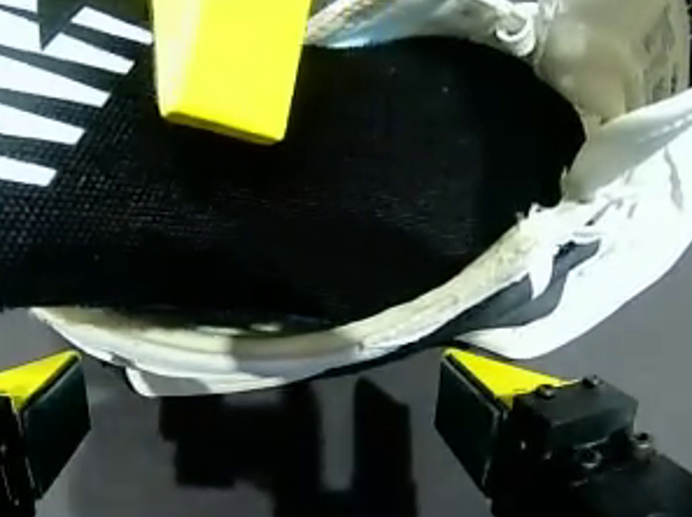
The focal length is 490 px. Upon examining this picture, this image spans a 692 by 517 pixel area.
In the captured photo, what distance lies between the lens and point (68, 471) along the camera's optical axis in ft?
0.56

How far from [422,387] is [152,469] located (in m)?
0.11

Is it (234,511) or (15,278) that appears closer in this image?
(15,278)

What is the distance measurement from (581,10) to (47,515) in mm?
262

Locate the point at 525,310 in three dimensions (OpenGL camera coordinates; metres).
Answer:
(0.061, -0.019, -0.161)

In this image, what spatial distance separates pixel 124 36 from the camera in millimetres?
57

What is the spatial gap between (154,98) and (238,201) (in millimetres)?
20

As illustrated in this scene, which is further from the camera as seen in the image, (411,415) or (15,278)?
(411,415)

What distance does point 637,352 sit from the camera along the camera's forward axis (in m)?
0.21

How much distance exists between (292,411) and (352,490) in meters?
0.04

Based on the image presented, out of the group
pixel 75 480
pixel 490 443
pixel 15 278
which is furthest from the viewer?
pixel 75 480

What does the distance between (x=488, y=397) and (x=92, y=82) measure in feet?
0.29

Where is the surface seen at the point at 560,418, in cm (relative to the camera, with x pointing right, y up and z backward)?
(3.5, -2.7, -7.2)

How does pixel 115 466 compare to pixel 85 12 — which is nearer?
pixel 85 12

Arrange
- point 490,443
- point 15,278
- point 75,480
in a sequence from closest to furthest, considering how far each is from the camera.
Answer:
point 15,278 < point 490,443 < point 75,480

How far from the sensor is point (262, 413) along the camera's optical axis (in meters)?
0.19

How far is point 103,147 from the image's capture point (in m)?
0.06

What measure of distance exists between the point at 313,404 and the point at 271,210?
5.12 inches

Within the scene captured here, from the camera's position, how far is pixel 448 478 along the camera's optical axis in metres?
0.19

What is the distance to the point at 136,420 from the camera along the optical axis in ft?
0.59

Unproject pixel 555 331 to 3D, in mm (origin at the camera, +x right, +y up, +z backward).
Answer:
(86, -32, -188)

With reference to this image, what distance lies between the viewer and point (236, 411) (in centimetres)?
18.6

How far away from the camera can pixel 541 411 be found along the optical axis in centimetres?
7.6
